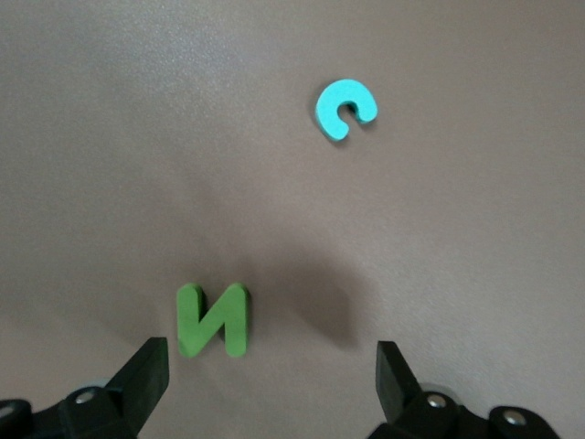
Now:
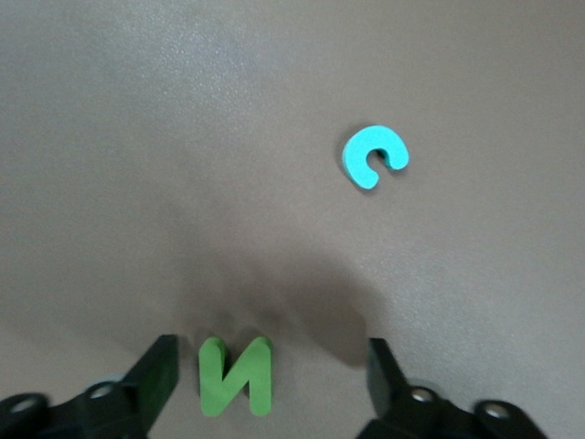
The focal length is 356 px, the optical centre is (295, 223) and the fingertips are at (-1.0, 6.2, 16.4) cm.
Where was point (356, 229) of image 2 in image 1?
[329, 179]
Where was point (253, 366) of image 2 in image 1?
[229, 308]
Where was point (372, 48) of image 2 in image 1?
[344, 7]
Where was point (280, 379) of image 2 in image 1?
[255, 326]
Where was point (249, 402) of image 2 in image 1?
[225, 345]
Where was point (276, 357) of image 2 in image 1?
[252, 302]
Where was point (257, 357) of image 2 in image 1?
[232, 300]
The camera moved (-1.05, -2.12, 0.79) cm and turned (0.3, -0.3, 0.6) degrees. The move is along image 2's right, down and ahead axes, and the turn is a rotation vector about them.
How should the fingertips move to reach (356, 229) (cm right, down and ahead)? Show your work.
Match in image 1: (329, 179)
Lens distortion: small
Corrected for the turn = (329, 179) rotated by (-0.3, 0.3, -0.6) degrees = (330, 181)
Parallax in y = 181 - 229 = -48 px
Pixels from centre = 181 - 223 = -42 px
Depth = (focal length * move down - pixels from centre * move ahead) / parallax = (356 * (-2.12) - (-42) * 0.79) / (-48) = (-754.72 - (-33.18)) / (-48) = -721.54 / (-48) = 15.0 cm
Right of the camera = (x - centre x) * depth / focal length = (356 - 295) * 15.0 / 356 = 2.6 cm
Down from the camera = (y - centre y) * depth / focal length = (229 - 223) * 15.0 / 356 = 0.3 cm
From the fingertips = (right, down, depth) - fingertips = (2.6, 0.3, 15.0) - (-1.0, 6.2, 16.4) = (3.6, -5.9, -1.4) cm
Would the fingertips close on that exact spot? no
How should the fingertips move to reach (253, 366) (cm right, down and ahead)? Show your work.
Match in image 1: (229, 308)
Lens distortion: small
Corrected for the turn = (229, 308) rotated by (-0.3, 0.3, -0.6) degrees = (232, 311)
Parallax in y = 311 - 366 = -55 px
Pixels from centre = 311 - 223 = 88 px
Depth = (focal length * move down - pixels from centre * move ahead) / parallax = (356 * (-2.12) - 88 * 0.79) / (-55) = (-754.72 - 69.52) / (-55) = -824.24 / (-55) = 15.0 cm
Right of the camera = (x - centre x) * depth / focal length = (253 - 295) * 15.0 / 356 = -1.8 cm
Down from the camera = (y - centre y) * depth / focal length = (366 - 223) * 15.0 / 356 = 6.0 cm
From the fingertips = (right, down, depth) - fingertips = (-1.8, 6.0, 15.0) - (-1.0, 6.2, 16.4) = (-0.8, -0.2, -1.4) cm
Would the fingertips close on that exact spot? yes
